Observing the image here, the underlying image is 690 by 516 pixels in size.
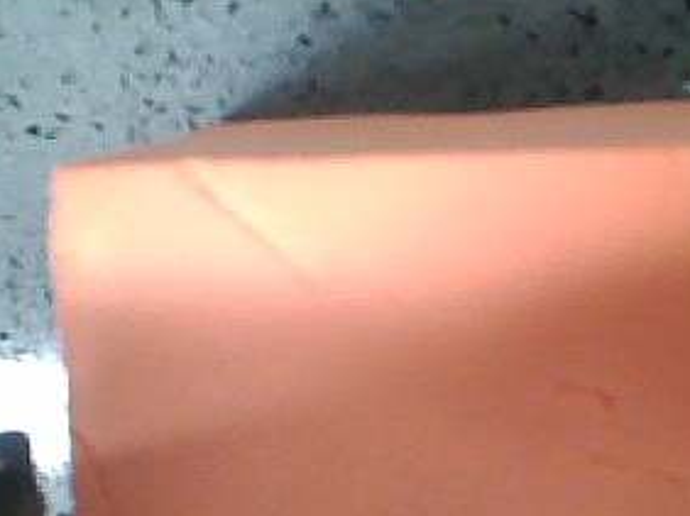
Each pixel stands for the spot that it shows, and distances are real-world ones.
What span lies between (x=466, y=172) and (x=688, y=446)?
0.093 feet

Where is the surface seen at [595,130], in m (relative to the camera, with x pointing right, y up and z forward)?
(0.022, 0.011, 0.106)

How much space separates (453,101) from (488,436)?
0.07 m

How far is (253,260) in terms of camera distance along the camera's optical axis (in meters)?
0.10

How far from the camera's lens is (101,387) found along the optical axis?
0.10 m

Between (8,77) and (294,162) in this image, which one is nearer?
(294,162)

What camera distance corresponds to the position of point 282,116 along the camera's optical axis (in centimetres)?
15.7

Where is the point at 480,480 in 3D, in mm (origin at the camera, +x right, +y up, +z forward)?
(11, -18, 100)

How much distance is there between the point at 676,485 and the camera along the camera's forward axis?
0.10 m

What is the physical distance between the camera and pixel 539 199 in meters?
0.10

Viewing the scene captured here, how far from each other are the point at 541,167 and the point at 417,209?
0.42 inches

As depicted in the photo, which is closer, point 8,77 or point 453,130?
point 453,130

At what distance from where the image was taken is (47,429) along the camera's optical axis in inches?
6.61

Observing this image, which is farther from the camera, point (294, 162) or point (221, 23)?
point (221, 23)

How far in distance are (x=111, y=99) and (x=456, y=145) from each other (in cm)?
7.1

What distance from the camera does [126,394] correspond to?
103 millimetres

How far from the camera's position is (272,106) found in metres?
0.16

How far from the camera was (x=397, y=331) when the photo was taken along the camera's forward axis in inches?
3.88

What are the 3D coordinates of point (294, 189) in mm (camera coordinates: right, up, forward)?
(-4, 6, 98)

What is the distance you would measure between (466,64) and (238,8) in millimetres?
30

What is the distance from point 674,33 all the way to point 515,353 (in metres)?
0.07
